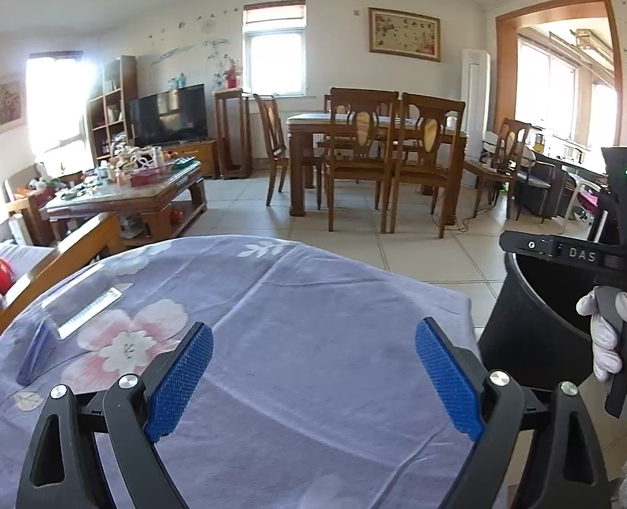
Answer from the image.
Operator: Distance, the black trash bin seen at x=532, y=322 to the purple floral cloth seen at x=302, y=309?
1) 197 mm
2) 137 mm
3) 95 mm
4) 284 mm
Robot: 4
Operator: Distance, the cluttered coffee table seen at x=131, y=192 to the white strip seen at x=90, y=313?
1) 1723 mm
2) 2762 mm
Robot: 1
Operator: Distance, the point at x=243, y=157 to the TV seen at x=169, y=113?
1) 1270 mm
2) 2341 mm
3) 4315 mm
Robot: 1
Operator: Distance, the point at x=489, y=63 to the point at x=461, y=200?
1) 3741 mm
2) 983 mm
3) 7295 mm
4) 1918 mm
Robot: 4
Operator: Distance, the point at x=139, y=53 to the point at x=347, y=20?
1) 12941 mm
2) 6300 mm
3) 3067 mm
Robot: 3
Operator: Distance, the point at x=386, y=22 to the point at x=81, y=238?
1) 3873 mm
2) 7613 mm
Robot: 1
